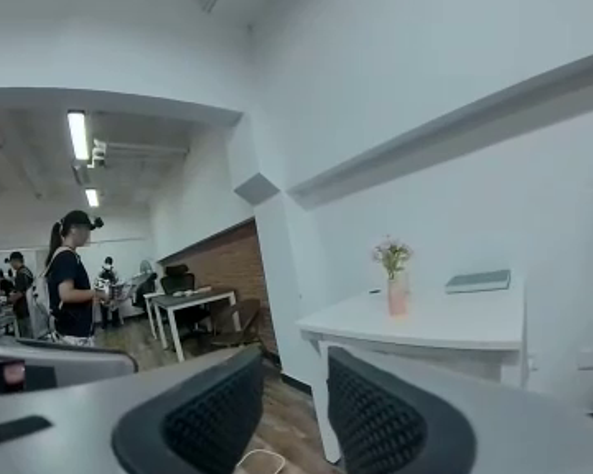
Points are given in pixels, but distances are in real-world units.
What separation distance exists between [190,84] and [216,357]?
1872 mm

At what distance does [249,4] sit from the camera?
1.609m

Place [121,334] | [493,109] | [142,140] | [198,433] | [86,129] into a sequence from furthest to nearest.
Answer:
[121,334]
[142,140]
[86,129]
[493,109]
[198,433]

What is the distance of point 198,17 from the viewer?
1.527 meters

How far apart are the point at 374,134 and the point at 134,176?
487.8cm

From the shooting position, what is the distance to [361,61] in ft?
3.662

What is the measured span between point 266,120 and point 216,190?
1255 millimetres

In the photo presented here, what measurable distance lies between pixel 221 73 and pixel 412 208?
1.640 m

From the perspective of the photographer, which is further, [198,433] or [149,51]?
[149,51]

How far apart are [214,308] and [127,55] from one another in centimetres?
297.1

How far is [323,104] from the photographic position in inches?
53.18

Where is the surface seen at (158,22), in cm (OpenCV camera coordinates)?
(-101.1, -158.1, 132.3)

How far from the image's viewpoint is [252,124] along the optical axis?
1640 mm

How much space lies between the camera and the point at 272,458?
1056mm

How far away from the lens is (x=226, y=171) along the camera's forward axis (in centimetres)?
251.0

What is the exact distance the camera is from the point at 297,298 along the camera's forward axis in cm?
165.8

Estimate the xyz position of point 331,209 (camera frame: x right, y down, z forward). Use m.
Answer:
(0.232, -0.177, 1.603)

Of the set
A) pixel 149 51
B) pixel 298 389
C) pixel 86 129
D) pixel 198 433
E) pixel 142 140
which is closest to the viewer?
pixel 198 433

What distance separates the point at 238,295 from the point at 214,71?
2.253 m

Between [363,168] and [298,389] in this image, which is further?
[298,389]

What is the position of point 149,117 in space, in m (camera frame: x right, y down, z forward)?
(-2.010, -1.622, 2.875)

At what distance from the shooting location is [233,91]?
5.431 feet

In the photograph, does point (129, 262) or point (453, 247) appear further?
point (129, 262)
